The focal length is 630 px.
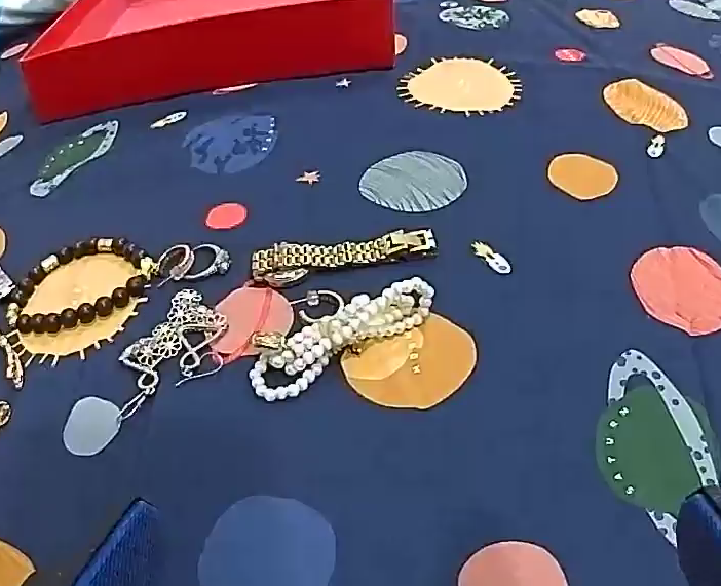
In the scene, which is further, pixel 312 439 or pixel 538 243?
pixel 538 243

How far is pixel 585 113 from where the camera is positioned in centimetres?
32.9

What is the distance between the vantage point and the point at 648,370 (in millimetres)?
205

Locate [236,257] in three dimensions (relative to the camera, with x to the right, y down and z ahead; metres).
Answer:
(-0.053, -0.015, 0.268)

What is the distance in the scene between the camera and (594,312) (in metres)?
0.228

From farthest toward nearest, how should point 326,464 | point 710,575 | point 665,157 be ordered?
point 665,157 → point 326,464 → point 710,575

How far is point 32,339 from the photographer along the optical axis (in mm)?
246

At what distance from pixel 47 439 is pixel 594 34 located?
41.9cm

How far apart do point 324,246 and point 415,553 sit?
0.138 meters

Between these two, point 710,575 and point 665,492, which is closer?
point 710,575

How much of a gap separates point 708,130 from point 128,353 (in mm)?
317

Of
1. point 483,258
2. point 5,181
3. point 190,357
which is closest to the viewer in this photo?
point 190,357

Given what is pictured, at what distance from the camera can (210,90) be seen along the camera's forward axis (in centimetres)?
37.9

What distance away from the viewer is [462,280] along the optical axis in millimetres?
246

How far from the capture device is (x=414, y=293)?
0.783 ft

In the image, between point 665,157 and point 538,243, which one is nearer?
point 538,243

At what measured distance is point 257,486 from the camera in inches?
7.53

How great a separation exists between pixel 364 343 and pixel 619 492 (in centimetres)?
10.3

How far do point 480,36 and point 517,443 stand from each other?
12.22 inches

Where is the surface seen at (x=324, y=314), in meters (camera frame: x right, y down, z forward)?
(-0.014, 0.008, 0.240)

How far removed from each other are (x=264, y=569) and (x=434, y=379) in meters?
0.085

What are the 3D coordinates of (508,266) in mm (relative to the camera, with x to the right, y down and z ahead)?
(59, -11, 248)

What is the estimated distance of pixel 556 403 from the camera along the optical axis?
20.2 centimetres
